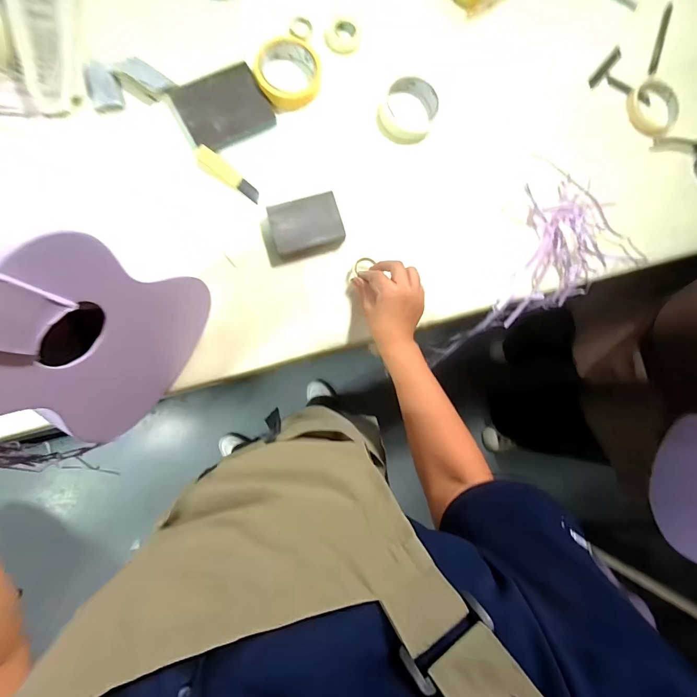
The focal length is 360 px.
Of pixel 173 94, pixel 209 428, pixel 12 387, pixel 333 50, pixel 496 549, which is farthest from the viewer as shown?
pixel 209 428

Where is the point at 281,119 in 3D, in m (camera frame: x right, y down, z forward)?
(-0.097, -0.332, 0.520)

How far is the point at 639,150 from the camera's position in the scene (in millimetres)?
597

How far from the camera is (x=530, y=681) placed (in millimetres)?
135

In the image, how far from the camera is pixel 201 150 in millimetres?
490

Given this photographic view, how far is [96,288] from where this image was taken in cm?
28.8

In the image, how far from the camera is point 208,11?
0.555 m

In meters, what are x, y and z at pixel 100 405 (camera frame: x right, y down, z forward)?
(-0.243, 0.055, 0.350)

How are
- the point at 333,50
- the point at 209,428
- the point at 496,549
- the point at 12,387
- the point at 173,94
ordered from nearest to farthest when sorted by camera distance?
1. the point at 496,549
2. the point at 12,387
3. the point at 173,94
4. the point at 333,50
5. the point at 209,428

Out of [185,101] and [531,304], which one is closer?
[185,101]

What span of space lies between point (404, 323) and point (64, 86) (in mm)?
546

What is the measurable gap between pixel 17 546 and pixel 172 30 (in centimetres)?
139.5

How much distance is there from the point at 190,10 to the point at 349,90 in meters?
0.270

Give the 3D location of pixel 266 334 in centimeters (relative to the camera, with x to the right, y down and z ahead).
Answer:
(-11.2, -1.9, 49.0)

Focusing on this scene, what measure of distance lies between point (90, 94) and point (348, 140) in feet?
1.177

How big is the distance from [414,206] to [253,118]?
10.59 inches

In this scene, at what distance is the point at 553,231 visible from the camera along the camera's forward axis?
557mm

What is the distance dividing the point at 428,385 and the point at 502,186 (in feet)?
1.211

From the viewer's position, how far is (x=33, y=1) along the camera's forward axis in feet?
1.511

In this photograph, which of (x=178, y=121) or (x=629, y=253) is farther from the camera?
(x=629, y=253)

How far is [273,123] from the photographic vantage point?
20.23 inches

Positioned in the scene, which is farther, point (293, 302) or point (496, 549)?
point (293, 302)

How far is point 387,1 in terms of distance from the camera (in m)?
0.550
